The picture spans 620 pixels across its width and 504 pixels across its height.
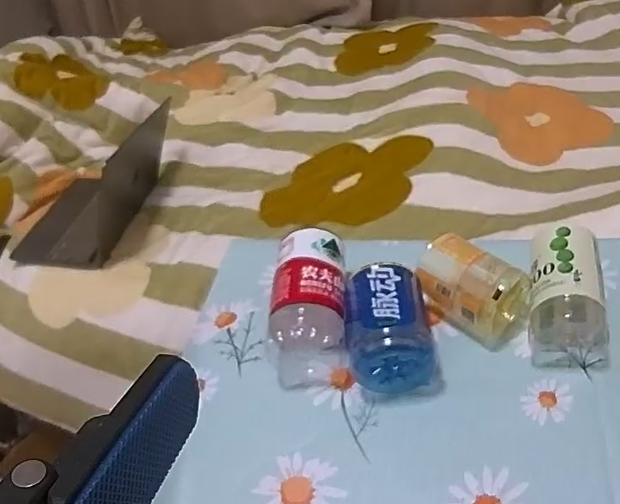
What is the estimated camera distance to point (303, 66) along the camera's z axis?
1284 millimetres

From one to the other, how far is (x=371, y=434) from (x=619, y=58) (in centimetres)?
115.1

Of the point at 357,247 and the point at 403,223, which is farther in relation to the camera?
the point at 403,223

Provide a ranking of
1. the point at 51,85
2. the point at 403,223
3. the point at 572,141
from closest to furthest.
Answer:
the point at 403,223 < the point at 572,141 < the point at 51,85

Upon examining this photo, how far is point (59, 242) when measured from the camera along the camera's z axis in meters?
0.933

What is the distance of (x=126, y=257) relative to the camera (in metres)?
0.899

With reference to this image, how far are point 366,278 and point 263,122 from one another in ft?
2.563

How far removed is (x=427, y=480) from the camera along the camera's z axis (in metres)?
0.348

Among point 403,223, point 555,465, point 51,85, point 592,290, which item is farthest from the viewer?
point 51,85

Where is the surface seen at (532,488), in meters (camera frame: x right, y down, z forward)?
(0.147, 0.170, 0.324)

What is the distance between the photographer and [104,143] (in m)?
1.163

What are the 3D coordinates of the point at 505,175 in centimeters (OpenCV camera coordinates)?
(32.4, -12.7, 83.9)

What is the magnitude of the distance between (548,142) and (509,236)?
0.319 m

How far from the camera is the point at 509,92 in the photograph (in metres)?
1.023

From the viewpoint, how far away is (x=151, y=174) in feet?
3.362

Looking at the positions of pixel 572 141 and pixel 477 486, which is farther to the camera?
pixel 572 141

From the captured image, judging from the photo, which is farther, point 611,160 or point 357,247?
point 611,160

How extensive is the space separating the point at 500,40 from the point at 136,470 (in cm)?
138.9

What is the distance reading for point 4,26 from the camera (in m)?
1.401

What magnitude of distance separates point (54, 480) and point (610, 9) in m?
1.579

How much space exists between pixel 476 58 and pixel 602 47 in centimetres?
35.4

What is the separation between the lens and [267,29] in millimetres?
1492

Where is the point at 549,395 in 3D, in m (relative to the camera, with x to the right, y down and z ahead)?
(0.180, 0.115, 0.371)
